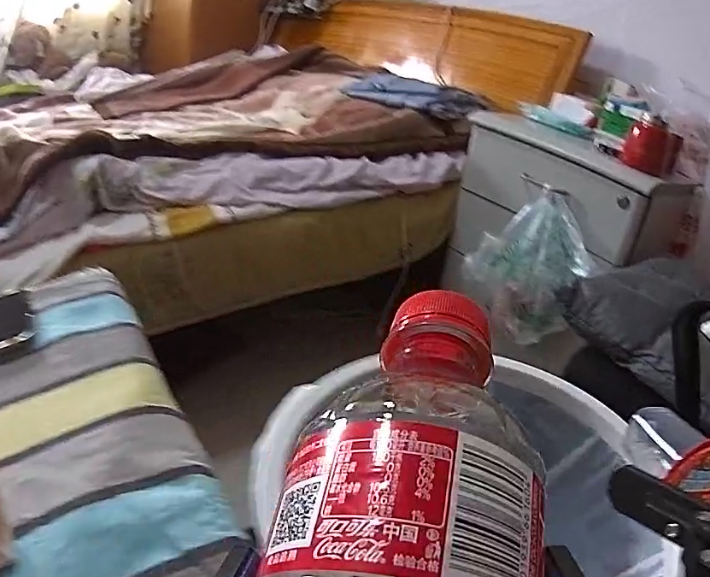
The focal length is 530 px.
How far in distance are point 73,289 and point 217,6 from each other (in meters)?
2.009

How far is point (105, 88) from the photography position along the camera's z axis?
153.3cm

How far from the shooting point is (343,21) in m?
1.840

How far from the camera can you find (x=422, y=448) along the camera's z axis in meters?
0.101

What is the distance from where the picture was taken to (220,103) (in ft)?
4.840

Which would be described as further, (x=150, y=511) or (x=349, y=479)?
(x=150, y=511)

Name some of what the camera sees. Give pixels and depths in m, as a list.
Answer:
- striped table [83,417]: 0.266 m

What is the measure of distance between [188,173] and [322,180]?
242mm

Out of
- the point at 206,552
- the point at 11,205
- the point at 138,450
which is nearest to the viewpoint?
the point at 206,552

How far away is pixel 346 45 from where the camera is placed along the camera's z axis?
1842 millimetres

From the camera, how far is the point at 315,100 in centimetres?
126.3

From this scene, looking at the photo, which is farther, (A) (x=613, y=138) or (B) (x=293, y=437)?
(A) (x=613, y=138)

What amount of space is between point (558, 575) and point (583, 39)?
4.477ft

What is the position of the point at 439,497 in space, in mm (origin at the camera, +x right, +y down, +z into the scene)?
(16, 39, 92)

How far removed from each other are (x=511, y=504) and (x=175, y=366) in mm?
1074

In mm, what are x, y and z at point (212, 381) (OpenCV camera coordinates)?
(-296, 182, 1049)

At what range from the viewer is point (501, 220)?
99.7cm

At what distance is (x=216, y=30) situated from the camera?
199.8 cm
